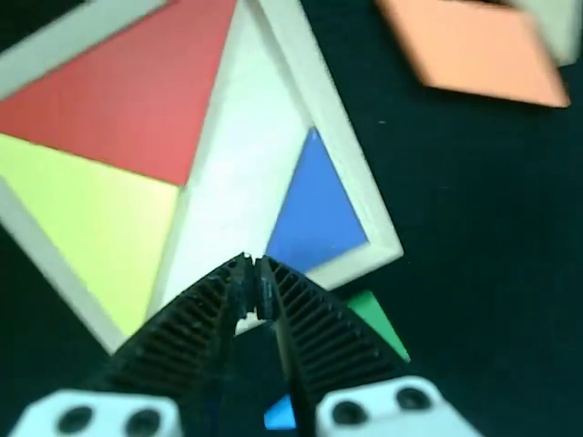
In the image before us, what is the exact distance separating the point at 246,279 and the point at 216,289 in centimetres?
1.1

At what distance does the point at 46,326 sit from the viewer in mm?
163

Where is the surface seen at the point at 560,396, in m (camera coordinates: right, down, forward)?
(0.136, 0.091, 0.204)

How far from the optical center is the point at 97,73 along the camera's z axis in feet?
0.434

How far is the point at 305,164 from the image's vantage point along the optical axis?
0.150 m

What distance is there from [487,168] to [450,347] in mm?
82

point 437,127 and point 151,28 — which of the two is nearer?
point 151,28

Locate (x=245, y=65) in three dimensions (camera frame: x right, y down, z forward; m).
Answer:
(-0.014, -0.049, 0.139)

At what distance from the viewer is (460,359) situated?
189mm

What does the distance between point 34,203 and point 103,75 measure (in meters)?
0.051

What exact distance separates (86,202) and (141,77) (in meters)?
0.048

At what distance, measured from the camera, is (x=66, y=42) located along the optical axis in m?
0.130

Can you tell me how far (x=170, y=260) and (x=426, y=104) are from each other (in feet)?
0.366

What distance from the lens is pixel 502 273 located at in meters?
0.177

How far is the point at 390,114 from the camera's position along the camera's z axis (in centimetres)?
15.0

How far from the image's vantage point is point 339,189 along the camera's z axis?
154 mm

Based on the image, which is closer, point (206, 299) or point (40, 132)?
point (206, 299)

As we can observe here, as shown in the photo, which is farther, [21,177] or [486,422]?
[486,422]

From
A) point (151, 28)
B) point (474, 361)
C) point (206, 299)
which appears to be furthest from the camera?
point (474, 361)

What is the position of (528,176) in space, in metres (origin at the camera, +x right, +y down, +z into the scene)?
(0.095, -0.014, 0.163)

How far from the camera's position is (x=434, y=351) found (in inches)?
7.34

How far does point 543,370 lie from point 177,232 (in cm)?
18.2

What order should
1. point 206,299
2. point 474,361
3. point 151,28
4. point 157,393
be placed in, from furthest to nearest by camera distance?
point 474,361 → point 151,28 → point 206,299 → point 157,393
